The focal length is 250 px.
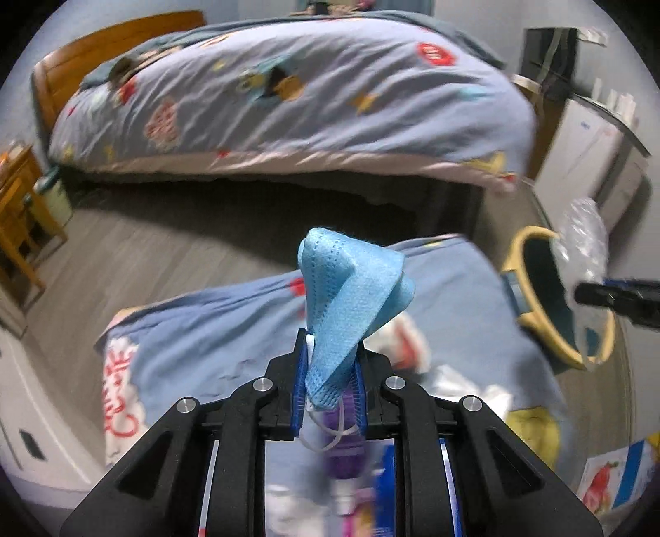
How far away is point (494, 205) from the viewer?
2.719ft

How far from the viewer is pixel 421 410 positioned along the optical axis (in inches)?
2.40

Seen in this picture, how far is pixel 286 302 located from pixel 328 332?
0.553ft

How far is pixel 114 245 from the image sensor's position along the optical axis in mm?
628

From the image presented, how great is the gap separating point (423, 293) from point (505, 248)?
618 millimetres

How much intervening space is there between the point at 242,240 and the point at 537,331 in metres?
0.659

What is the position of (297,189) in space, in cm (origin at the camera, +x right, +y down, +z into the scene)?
(-10.6, -26.5, 77.8)

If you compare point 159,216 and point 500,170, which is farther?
point 159,216

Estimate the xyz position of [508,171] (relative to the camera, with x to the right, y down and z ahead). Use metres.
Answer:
(0.242, -0.137, 0.262)

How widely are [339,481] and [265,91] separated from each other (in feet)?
1.959

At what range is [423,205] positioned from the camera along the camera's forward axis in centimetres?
47.8

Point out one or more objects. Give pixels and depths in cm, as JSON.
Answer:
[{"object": "crumpled blue face mask", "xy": [351, 298], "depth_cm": 9.4}]

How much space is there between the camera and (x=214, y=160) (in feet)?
1.654

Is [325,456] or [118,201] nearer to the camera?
[325,456]

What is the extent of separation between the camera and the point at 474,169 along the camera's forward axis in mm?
285

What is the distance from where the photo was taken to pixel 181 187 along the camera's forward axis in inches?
31.43

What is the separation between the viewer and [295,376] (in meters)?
0.082
